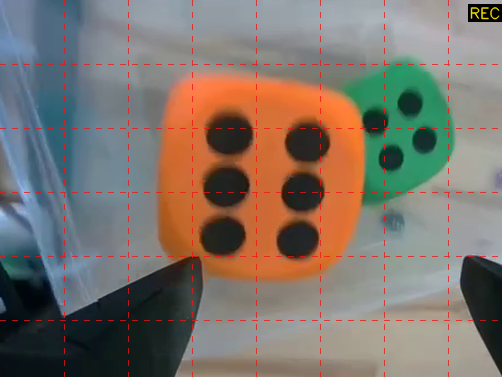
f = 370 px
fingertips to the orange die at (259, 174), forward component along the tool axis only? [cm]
3.5 centimeters
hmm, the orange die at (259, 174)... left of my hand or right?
Left
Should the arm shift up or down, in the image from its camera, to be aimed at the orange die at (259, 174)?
Up
